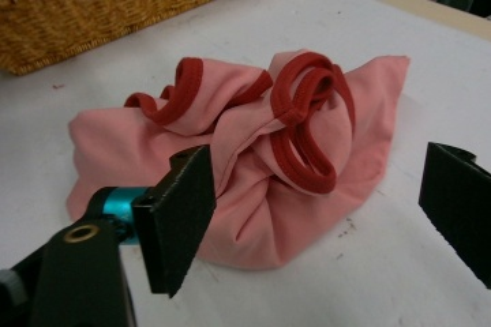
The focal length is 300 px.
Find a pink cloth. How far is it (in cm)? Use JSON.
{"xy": [293, 119], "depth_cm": 14.2}
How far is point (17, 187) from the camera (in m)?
0.21
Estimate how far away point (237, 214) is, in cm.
14.8
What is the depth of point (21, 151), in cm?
23.3
